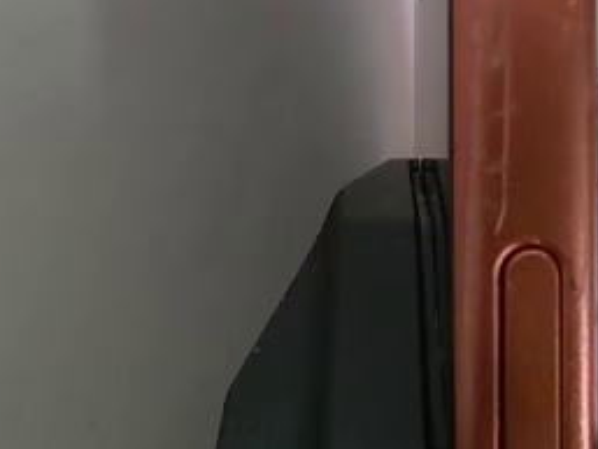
Operator: Tell me the distance between the camera and point column 166, row 26. Reply in plain English.
Robot: As far as I can tell, point column 166, row 26 is 116 millimetres from the camera.
Operator: Which is the closer of the two, point column 115, row 261 or point column 436, row 280? Reply in plain English.
Robot: When point column 115, row 261 and point column 436, row 280 are compared by distance to the camera, the closer is point column 436, row 280.
Operator: Give me the depth of point column 3, row 364. Reply in plain English.
Robot: Point column 3, row 364 has a depth from the camera of 98 millimetres.
